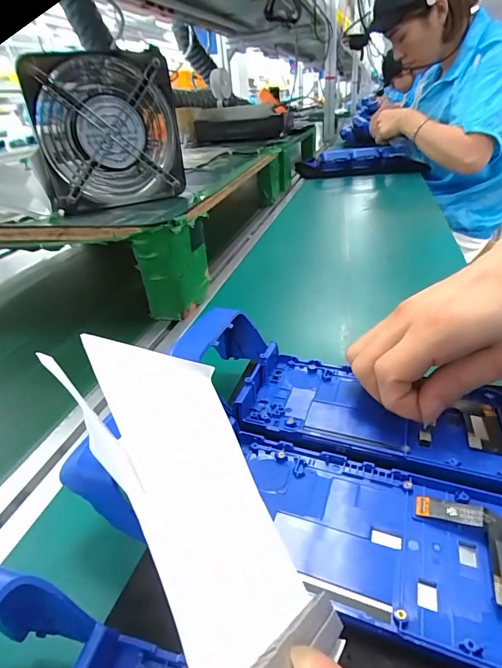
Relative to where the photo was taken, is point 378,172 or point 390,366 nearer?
point 390,366

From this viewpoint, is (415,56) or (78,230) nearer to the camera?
(78,230)

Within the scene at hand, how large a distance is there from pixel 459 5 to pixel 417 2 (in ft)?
0.312

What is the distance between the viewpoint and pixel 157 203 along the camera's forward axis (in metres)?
0.483

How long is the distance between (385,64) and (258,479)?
9.354 feet

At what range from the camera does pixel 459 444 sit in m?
0.232

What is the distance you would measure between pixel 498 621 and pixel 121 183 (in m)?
0.484

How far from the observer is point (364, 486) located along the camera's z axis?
0.694 feet

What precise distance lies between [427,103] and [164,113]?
0.905m

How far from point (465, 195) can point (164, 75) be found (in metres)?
0.933

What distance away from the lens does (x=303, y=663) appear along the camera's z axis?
9.8cm

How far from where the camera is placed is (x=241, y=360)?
330 millimetres

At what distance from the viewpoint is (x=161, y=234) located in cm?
37.5

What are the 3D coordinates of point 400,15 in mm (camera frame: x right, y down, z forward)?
(355, -757, 933)

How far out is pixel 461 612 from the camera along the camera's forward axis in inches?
6.23

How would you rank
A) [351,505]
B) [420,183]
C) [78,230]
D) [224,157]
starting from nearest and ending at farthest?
[351,505]
[78,230]
[224,157]
[420,183]

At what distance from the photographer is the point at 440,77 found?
3.403ft

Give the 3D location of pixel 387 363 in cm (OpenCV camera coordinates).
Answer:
(7.8, 1.7, 22.6)

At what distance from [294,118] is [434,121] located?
95.4 centimetres

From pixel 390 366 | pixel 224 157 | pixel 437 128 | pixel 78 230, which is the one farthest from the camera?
pixel 437 128

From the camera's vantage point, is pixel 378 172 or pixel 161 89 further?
pixel 378 172

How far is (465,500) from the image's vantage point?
0.200 m

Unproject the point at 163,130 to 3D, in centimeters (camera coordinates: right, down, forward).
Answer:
(-10.1, -23.4, 45.0)
